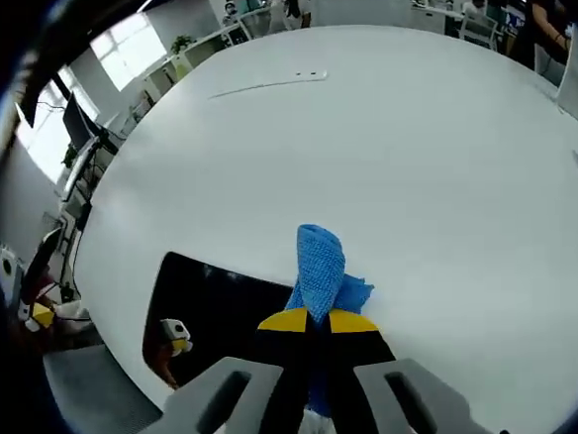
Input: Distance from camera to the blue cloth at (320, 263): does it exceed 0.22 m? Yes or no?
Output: No
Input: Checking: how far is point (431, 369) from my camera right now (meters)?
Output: 0.104 m
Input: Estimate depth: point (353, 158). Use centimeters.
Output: 22.0 cm
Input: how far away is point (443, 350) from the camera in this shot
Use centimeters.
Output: 10.7 cm
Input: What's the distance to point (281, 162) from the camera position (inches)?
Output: 9.7 in
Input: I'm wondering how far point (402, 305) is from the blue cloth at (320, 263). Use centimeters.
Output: 9.4 cm
